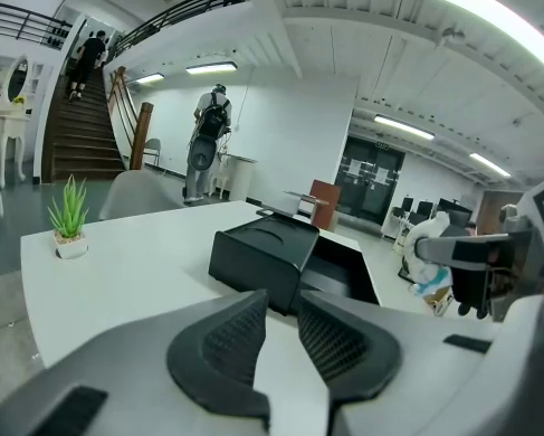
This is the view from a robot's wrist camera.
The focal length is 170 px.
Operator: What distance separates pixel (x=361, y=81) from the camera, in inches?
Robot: Roughly 83.7 inches.
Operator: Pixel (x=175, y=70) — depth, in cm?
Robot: Roughly 306.6 centimeters.
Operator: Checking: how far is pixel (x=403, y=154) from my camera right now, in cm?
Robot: Roughly 332.2 centimeters.
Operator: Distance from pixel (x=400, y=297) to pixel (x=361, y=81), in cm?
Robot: Roughly 337.0 centimeters.
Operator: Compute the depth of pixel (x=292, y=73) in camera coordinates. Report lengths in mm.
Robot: Roughly 2428 millimeters.
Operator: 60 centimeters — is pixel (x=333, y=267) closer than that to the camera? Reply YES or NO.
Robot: YES.
